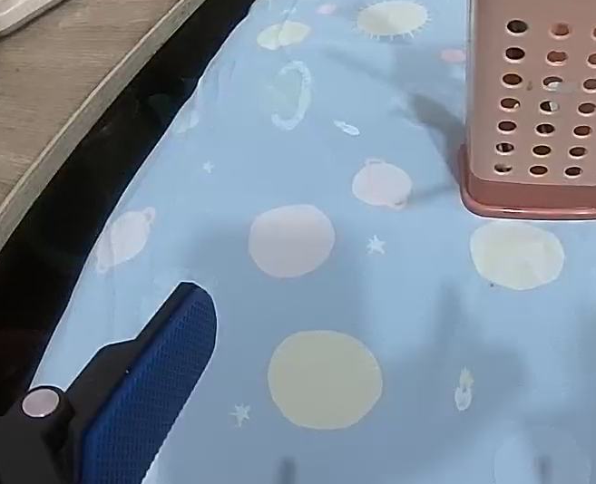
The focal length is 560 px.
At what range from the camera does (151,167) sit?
1.240ft

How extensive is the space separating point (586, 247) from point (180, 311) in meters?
0.24

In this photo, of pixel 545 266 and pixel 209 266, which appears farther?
pixel 209 266

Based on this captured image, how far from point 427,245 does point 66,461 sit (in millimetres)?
246

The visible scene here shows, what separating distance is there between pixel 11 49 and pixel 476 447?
1.648 ft

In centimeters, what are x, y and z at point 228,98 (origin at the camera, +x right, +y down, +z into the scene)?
(-5.4, -10.5, 40.8)

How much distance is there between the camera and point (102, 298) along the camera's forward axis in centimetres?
31.7

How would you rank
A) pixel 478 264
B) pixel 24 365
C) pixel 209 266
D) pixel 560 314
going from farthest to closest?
pixel 24 365 > pixel 209 266 > pixel 478 264 > pixel 560 314

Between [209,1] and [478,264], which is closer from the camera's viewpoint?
[478,264]

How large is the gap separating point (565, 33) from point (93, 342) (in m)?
0.29

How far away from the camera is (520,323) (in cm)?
25.5

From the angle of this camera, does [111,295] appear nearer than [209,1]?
Yes

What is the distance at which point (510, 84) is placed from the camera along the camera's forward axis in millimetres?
236

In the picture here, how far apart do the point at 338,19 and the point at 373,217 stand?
8.82 inches

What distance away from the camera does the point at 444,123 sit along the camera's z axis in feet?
1.14

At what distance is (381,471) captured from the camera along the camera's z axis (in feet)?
0.75

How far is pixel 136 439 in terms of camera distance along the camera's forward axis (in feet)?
0.29

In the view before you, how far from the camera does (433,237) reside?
0.968 ft

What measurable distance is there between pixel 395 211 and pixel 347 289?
0.183 feet

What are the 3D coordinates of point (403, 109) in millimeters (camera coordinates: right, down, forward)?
(71, -90, 364)

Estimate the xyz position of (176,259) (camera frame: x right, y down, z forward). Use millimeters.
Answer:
(-71, 12, 322)

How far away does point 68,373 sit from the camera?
0.29 meters

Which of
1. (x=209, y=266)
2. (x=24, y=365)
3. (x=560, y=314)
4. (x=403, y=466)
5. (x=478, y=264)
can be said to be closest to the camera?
(x=403, y=466)
